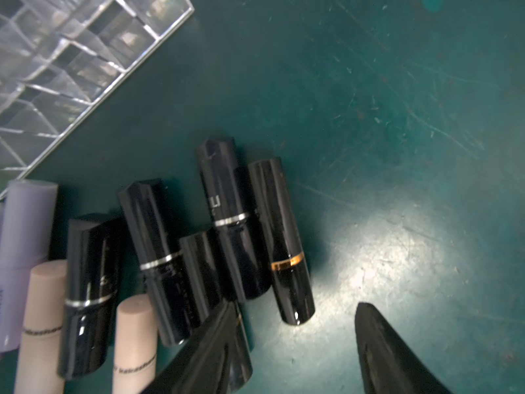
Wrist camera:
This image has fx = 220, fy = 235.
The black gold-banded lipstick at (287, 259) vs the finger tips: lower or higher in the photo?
Higher.

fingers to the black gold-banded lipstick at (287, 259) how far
~2.3cm.

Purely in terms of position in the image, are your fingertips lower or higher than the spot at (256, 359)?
Higher.

